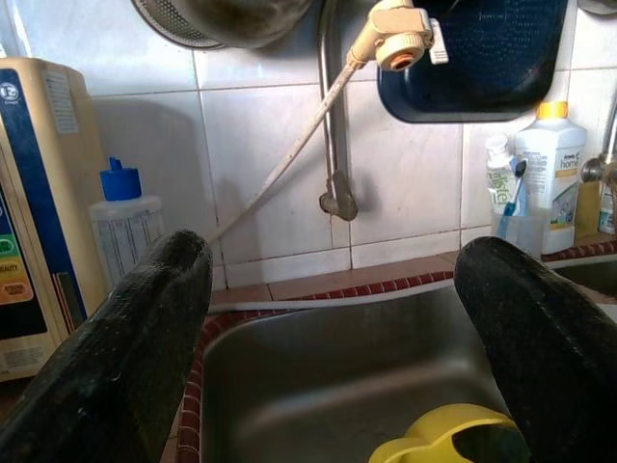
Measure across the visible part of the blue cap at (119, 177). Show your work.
Physical span ≈ 3.8 cm
Edge pixels: (116, 158), (123, 200)
Apparent span = √((123 - 116)² + (200 - 158)²) = 43 px
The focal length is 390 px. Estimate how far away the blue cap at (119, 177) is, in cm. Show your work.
Depth = focal length × physical span / apparent span = 390 × 3.8 / 43 = 34.5 cm
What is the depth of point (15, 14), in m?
0.433
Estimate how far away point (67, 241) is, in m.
0.326
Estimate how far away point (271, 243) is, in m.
0.568
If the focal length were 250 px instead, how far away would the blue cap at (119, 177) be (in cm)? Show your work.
Depth = focal length × physical span / apparent span = 250 × 3.8 / 43 = 22.1 cm
